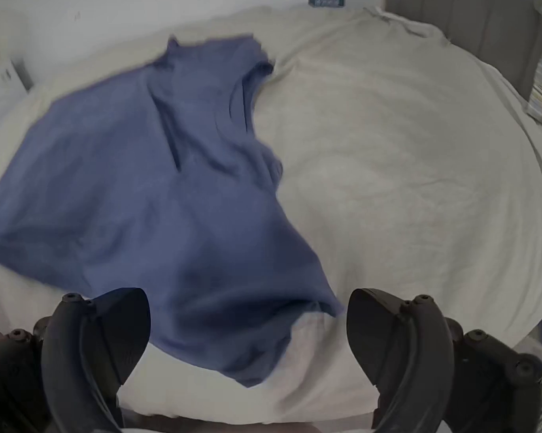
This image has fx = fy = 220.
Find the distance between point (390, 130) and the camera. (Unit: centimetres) About 22.8 centimetres
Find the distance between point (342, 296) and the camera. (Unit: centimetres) About 15.5 centimetres
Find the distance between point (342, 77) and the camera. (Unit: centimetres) About 28.3 centimetres
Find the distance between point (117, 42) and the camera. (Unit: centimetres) About 73.0 centimetres
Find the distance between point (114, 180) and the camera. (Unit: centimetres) About 21.3 centimetres
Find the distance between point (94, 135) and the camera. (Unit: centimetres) About 26.3 centimetres
